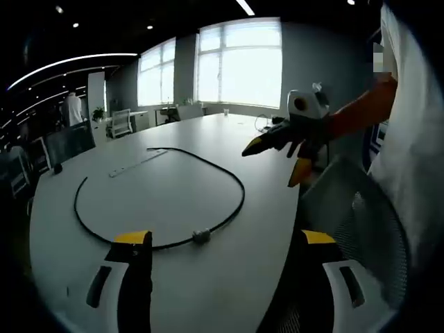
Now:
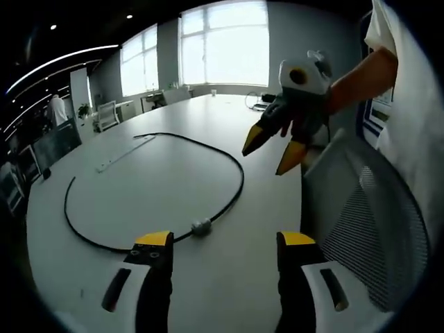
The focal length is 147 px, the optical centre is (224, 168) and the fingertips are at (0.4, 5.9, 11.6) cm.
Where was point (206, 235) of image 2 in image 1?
[205, 243]
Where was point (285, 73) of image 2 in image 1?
[291, 101]
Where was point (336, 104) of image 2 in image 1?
[336, 130]
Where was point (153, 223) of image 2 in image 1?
[154, 226]
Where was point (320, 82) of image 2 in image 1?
[318, 109]
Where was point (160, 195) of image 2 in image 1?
[166, 204]
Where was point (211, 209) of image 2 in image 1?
[212, 221]
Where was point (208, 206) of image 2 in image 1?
[209, 218]
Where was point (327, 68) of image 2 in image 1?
[325, 97]
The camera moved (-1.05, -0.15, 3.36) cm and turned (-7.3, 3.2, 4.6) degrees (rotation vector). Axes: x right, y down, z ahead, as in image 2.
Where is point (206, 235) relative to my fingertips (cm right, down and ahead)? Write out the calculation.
In image 1: (205, 243)
Lens distortion: too large to triangulate
Depth by eye ≈ 22.0 cm
Right of the camera ≈ -2.9 cm
Down from the camera ≈ 11.0 cm
Offset = (right, down, depth) - fingertips = (-2.9, 11.0, 22.0) - (0.4, 5.9, 11.6) = (-3.3, 5.1, 10.4) cm
Between the fingers? no
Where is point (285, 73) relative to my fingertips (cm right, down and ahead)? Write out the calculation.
In image 1: (291, 101)
Lens distortion: too large to triangulate
Depth by eye ≈ 17.2 cm
Right of the camera ≈ 9.0 cm
Down from the camera ≈ -14.0 cm
Offset = (right, down, depth) - fingertips = (9.0, -14.0, 17.2) - (0.4, 5.9, 11.6) = (8.6, -19.9, 5.6) cm
Between the fingers? no
